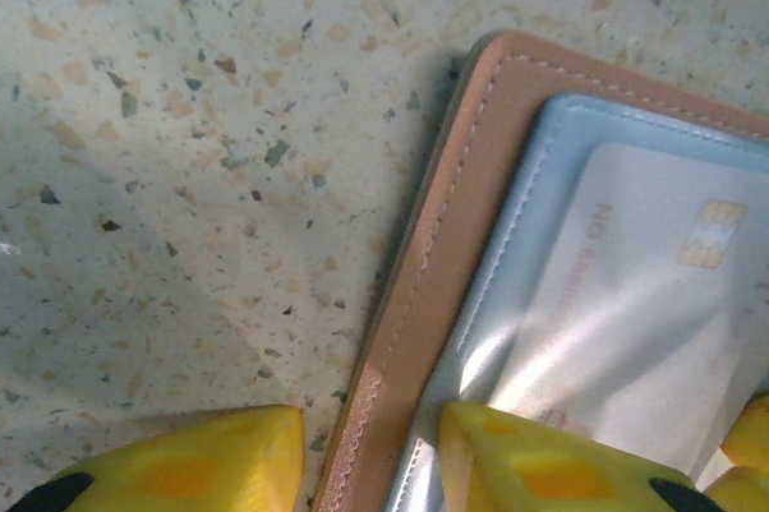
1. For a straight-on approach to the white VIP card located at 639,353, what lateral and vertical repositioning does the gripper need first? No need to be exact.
right: 50 millimetres, up: 13 millimetres
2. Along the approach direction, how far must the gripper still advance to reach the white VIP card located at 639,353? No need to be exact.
6 millimetres
